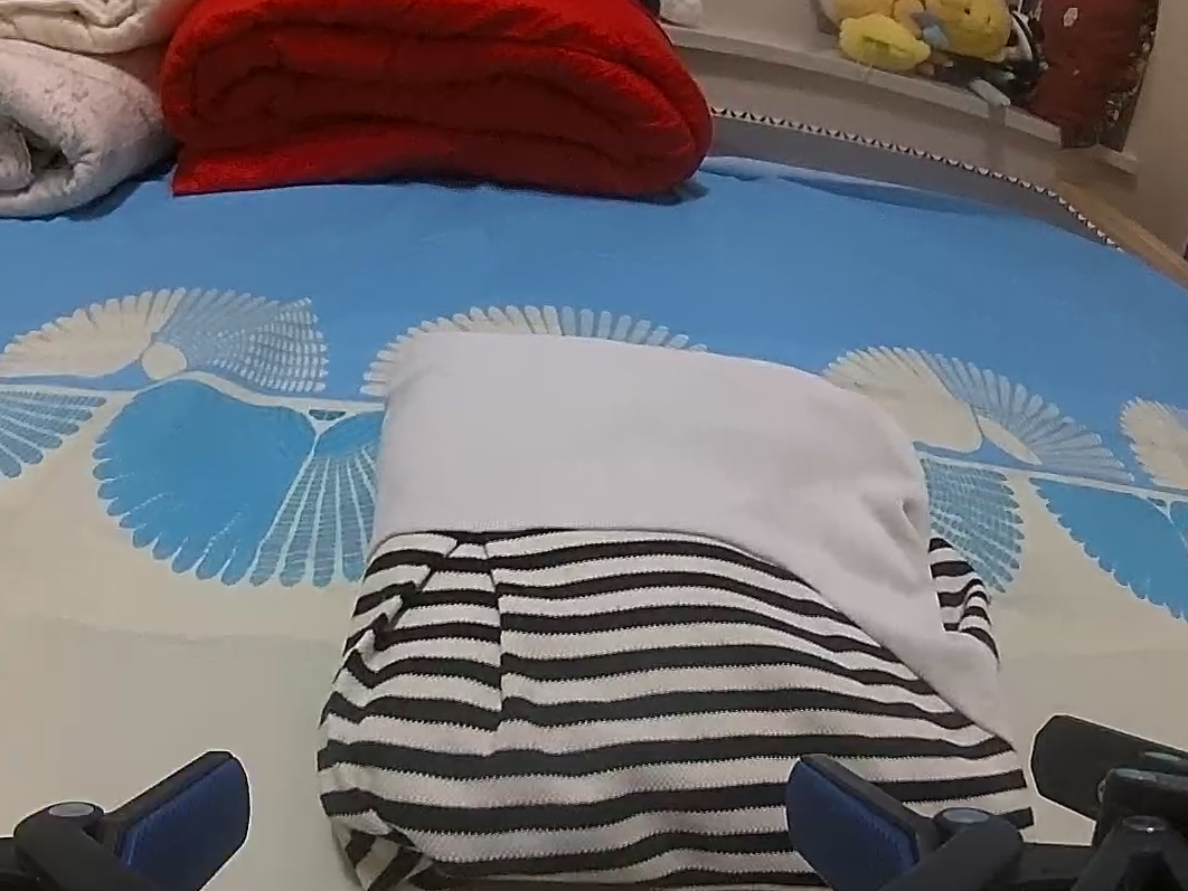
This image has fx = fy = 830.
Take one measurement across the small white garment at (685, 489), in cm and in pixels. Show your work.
True size ~ 25.2 cm
Edges: (387, 402), (927, 561)
Apparent size = sqrt((927 - 387)**2 + (561 - 402)**2) = 563 px
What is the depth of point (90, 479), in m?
0.42
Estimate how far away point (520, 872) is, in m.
0.24
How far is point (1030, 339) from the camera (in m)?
0.68
